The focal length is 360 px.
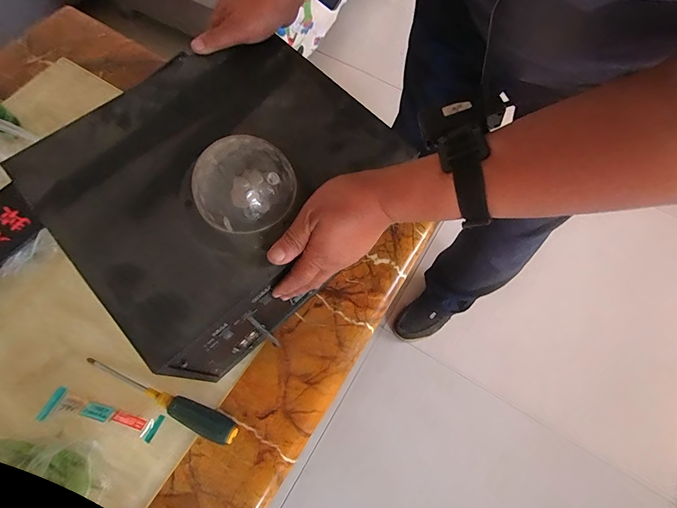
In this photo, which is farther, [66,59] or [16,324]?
[66,59]

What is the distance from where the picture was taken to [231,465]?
17.45 inches

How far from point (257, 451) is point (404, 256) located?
336mm

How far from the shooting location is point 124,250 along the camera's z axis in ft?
1.126

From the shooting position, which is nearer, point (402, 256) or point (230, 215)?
point (230, 215)

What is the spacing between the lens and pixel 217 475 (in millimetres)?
438

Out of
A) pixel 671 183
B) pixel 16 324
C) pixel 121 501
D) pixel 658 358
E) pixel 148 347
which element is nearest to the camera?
pixel 671 183

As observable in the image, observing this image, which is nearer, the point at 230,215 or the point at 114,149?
the point at 230,215

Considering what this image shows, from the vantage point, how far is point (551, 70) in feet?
1.219

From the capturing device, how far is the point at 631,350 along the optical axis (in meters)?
1.031

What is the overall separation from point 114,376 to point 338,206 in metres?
0.398

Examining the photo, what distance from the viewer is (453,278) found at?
2.969ft

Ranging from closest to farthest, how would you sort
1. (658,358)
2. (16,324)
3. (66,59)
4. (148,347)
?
(148,347) → (16,324) → (66,59) → (658,358)

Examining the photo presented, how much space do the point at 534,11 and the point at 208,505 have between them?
64.7 cm

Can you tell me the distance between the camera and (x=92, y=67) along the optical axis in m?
0.689

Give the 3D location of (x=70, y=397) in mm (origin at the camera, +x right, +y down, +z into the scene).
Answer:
(-338, 181, 451)

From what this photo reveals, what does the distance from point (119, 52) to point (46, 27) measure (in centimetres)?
15.6

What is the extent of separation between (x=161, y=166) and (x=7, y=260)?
337 mm

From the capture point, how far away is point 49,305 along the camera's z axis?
51.1 cm

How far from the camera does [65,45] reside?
2.295ft

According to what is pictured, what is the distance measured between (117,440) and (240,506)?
174 millimetres

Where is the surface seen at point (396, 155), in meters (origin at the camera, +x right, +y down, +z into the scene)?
(0.064, -0.108, 0.394)

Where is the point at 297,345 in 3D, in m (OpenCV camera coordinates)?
(-0.057, 0.127, 0.500)
